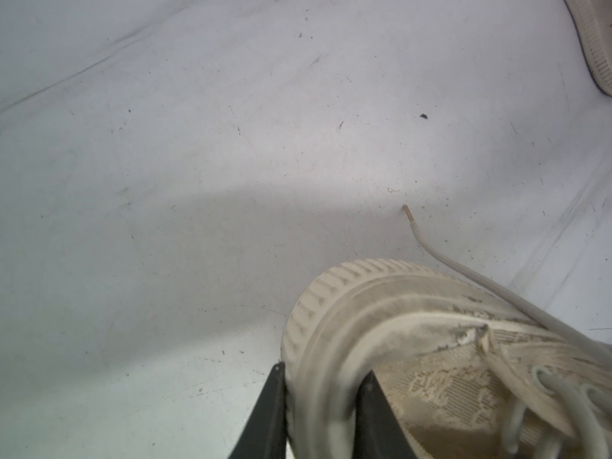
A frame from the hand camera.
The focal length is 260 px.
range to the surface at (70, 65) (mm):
149
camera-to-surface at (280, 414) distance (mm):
64
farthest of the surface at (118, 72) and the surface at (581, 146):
surface at (581, 146)
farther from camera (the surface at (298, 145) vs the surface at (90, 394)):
surface at (298, 145)
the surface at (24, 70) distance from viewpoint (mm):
142
